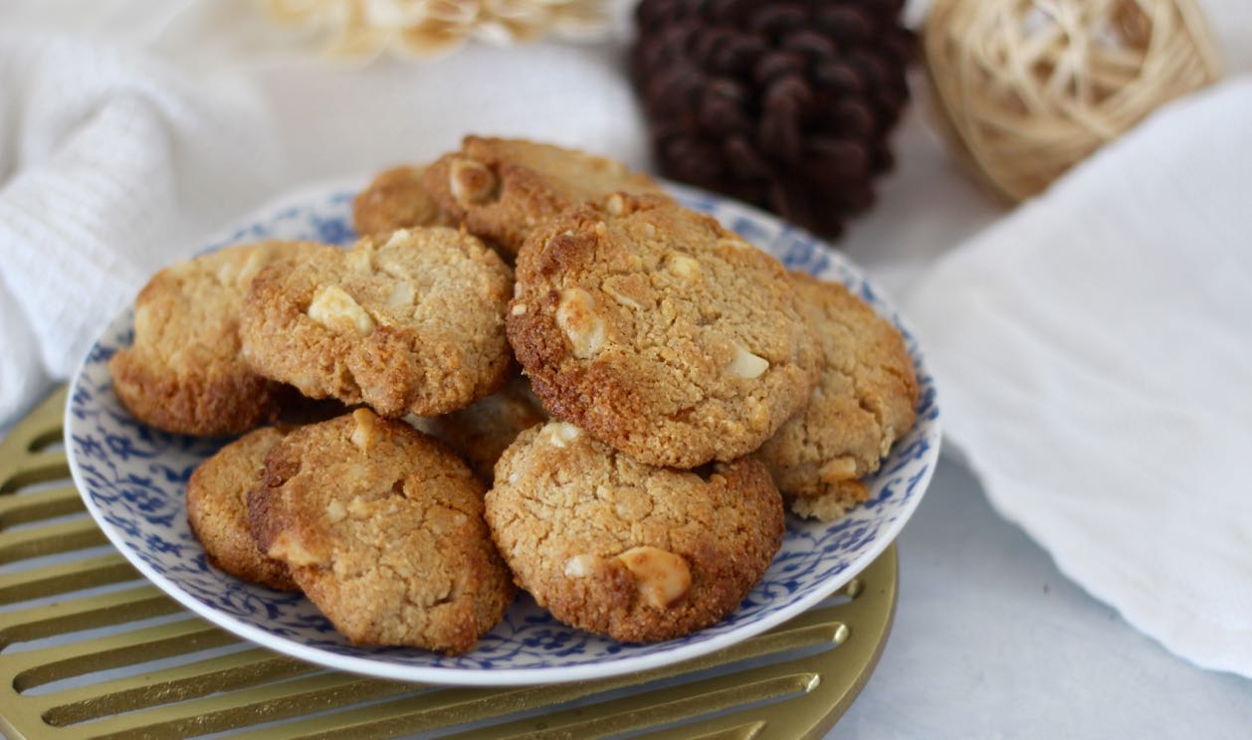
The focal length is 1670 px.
- Need the ceramic plate seen at (528,634)'s length.
- 0.189 m
- Any idea how wide the cookie seen at (659,332) is?
- 0.070 m
- longest dimension the stack of cookies seen at (549,437)
- 0.177 m
- How wide must the gripper open to fit around the white chocolate chip seen at (658,575)?
- 0.011 m
